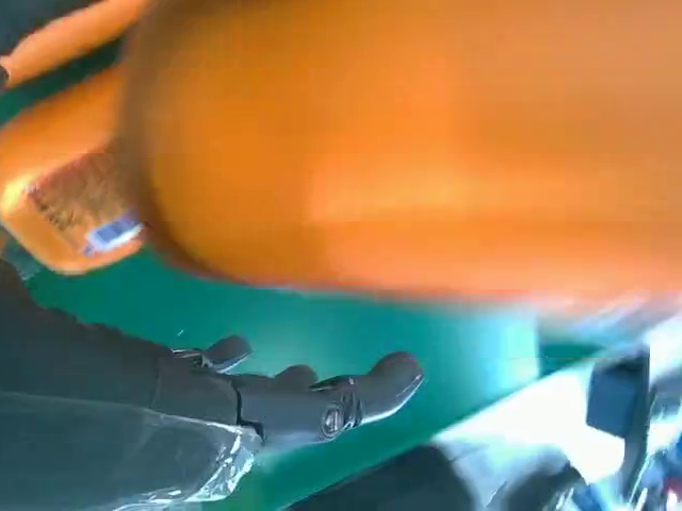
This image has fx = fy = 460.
* **Euclidean the surface at (489, 400)–the surface at (552, 341) (centimeters):** 11.6
* **front-most of the surface at (520, 484), the surface at (552, 341):** surface at (552, 341)
* **point-to-point distance the surface at (520, 484)–the surface at (635, 428) (centimeters):** 25.7
* **the surface at (489, 400) range from camera (centimeters):** 63.7
* **depth to the surface at (554, 355) (centimeters):** 62.5
* **the surface at (337, 364) distance from the surface at (452, 347) (centimeters):** 14.2
* **closer to viewer the surface at (337, 364) vs the surface at (635, 428):** surface at (337, 364)
* **the surface at (452, 347) depth (centimeters):** 53.2
